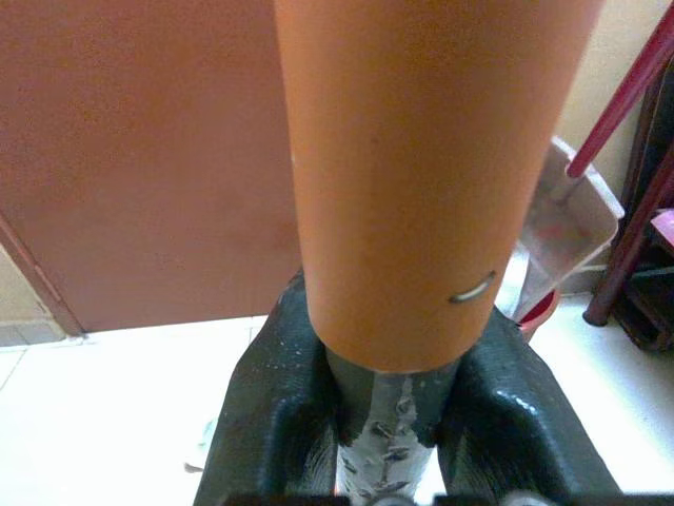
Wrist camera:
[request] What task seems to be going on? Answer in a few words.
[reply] Holding or moving an orange cylindrical object
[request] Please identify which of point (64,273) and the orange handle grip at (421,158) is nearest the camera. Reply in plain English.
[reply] Of point (64,273) and the orange handle grip at (421,158), the shallower in depth is the orange handle grip at (421,158).
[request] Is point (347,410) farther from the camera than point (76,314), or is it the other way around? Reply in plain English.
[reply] Of point (347,410) and point (76,314), the one with the larger depth is point (76,314).
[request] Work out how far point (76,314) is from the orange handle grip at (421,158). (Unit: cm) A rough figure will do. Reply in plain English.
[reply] The actual distance between point (76,314) and the orange handle grip at (421,158) is close to 109 centimetres.
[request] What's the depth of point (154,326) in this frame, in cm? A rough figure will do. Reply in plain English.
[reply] In this image, the depth of point (154,326) is roughly 100 centimetres.
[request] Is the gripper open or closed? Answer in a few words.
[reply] Closed around an object
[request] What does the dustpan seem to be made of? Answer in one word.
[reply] Plastic
